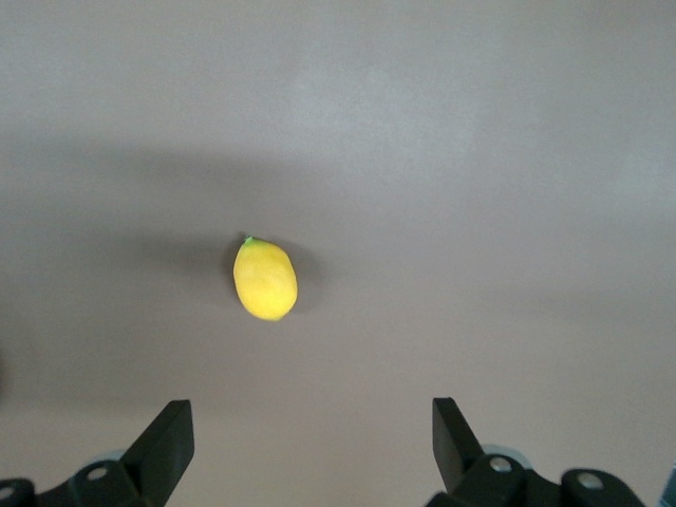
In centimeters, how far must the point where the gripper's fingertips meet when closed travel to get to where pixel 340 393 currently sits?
35.2

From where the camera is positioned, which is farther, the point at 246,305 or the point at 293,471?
the point at 293,471

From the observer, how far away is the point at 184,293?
44.5cm

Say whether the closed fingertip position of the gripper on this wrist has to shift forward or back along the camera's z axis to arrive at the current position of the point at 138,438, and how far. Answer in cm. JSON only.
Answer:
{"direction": "back", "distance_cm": 4.4}

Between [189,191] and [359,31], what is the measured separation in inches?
9.11

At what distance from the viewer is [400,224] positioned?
1.471ft

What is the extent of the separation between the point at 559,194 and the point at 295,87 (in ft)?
1.023

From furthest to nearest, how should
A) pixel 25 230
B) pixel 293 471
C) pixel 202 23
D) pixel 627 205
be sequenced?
pixel 293 471, pixel 627 205, pixel 25 230, pixel 202 23

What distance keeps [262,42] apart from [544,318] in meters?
0.443

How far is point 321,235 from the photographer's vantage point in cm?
44.3

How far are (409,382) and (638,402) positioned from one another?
1.064ft

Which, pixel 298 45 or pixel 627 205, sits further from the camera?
pixel 627 205

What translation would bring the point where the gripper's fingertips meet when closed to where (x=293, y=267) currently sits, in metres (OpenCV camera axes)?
(-0.041, -0.046, 0.286)

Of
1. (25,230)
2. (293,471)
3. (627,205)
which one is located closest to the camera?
(25,230)

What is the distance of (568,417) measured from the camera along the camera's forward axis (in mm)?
543

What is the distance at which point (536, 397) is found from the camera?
0.529 metres

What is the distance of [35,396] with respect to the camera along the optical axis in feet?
1.511

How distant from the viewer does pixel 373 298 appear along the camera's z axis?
1.538ft

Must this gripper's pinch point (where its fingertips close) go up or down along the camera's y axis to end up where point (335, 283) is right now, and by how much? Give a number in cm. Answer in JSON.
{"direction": "up", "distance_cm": 2.8}

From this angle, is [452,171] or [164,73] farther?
[452,171]

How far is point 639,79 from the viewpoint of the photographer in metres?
0.432

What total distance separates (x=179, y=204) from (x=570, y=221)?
0.434 m

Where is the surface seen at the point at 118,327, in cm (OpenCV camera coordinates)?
(-24.5, 8.0, 44.8)

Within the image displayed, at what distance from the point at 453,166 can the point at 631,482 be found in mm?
539

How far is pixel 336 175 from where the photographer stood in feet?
1.403

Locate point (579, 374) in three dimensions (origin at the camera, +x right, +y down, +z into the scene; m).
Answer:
(0.310, 0.155, 0.526)

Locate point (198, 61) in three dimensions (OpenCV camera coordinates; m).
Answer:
(-0.136, -0.184, 0.386)
